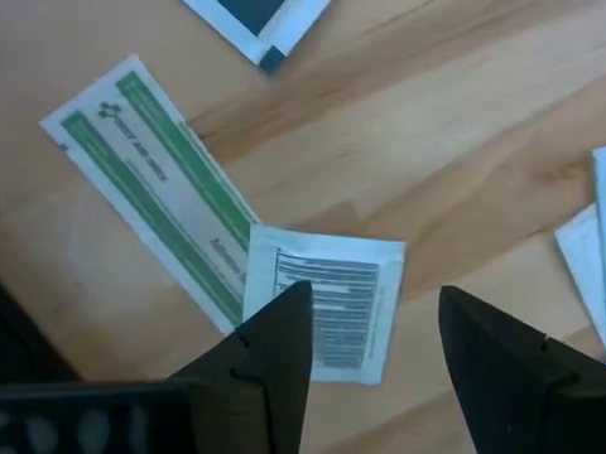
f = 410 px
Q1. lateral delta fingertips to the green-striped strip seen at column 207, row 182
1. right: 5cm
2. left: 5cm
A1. 2

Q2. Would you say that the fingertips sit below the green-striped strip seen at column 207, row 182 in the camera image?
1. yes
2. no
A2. 1

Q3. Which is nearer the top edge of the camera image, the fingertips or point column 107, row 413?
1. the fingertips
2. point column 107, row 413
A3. 1

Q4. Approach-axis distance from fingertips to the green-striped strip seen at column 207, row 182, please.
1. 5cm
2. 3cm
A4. 2

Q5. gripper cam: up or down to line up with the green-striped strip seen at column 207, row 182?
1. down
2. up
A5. 2

